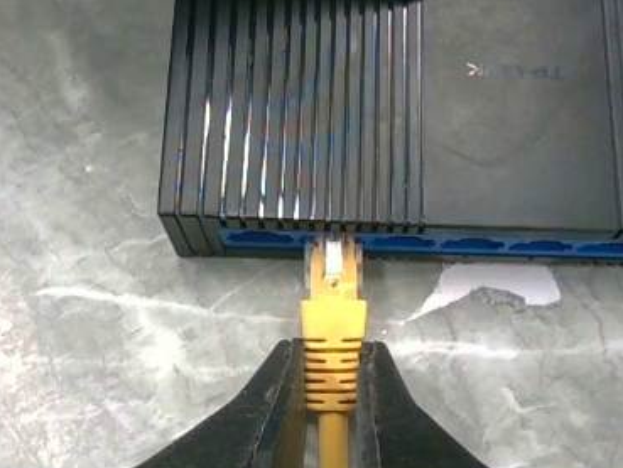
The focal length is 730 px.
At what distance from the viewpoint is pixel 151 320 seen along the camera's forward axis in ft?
0.53

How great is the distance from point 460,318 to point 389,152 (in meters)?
0.04

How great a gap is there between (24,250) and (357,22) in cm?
8.7

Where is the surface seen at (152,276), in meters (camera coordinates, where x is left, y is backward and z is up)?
(0.034, -0.163, -0.009)

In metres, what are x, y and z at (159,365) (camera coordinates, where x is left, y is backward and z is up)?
(0.032, -0.158, -0.028)

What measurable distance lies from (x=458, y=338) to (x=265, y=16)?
0.261 feet

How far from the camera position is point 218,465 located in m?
0.08

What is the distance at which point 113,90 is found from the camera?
0.577 feet

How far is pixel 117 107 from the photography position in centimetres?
17.5

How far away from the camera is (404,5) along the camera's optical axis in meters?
0.15

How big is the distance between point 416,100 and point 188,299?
65mm

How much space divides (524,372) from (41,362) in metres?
0.10

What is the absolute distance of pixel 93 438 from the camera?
0.15m

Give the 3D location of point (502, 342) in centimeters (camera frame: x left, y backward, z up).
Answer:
(-4.2, -15.9, -2.4)

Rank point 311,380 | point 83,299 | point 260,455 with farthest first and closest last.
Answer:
point 83,299 > point 311,380 > point 260,455

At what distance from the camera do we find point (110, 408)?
15.5cm

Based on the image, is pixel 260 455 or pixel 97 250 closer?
pixel 260 455

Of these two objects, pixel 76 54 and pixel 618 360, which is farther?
pixel 76 54

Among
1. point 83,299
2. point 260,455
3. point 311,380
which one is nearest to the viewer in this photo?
point 260,455

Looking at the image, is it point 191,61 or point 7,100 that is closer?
point 191,61

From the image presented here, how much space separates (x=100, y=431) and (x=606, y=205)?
0.370 ft

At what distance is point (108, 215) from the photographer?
167 millimetres

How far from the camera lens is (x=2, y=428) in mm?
154
